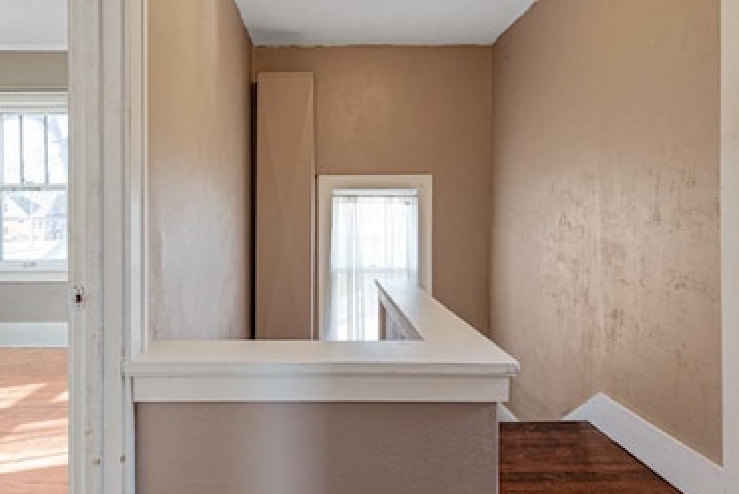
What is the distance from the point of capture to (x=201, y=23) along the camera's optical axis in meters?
2.35

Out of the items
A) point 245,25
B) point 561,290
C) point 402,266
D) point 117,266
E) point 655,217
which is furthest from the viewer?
point 402,266

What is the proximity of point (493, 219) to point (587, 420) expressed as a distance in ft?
5.96

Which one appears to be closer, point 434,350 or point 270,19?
point 434,350

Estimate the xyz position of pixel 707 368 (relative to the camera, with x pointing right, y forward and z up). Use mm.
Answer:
(1155, 1926, -413)

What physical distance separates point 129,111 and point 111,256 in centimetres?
37

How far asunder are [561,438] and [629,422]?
0.97 ft

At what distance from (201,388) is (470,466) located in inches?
28.7

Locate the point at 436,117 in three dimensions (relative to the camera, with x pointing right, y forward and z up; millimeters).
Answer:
(506, 4192, 975)

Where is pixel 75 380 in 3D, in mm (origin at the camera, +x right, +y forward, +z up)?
(-733, 1391, -332)

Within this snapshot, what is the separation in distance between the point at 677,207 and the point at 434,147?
231 centimetres

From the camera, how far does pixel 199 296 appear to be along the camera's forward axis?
234 cm

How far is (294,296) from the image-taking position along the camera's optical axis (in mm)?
4015

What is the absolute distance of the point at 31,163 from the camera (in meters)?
4.66

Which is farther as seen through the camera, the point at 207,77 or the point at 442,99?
the point at 442,99

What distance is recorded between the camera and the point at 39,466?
2316 millimetres

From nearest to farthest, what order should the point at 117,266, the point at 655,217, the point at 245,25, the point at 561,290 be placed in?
the point at 117,266 → the point at 655,217 → the point at 561,290 → the point at 245,25

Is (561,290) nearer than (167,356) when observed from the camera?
No

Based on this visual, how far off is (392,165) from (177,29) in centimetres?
243

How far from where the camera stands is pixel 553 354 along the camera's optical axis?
3.16 m

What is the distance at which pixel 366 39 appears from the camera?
3973mm

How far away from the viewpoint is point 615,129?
2.48m

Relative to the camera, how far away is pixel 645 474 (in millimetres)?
2158
